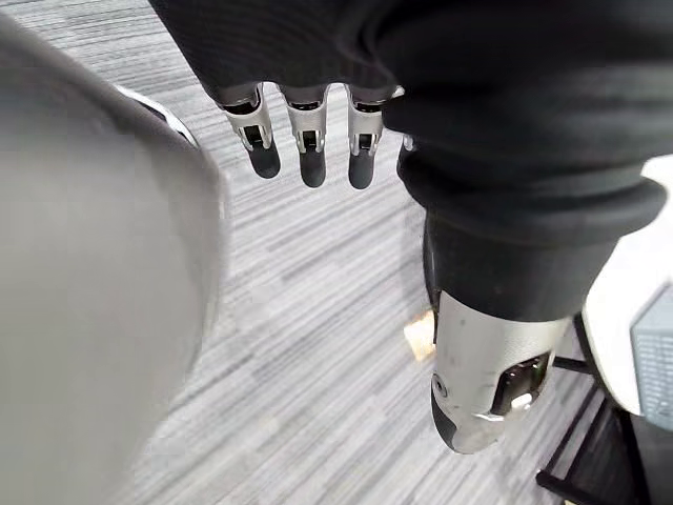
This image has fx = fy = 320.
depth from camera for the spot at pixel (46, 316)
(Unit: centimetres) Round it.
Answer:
13 centimetres
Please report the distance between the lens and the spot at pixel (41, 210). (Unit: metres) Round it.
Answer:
0.12 metres
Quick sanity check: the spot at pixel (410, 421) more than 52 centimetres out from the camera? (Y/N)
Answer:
Y
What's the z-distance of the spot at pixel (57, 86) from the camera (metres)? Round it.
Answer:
0.14 metres
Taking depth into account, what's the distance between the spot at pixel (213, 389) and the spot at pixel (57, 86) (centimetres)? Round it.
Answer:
60 centimetres
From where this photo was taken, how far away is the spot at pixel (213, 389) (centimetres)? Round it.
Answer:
62 centimetres
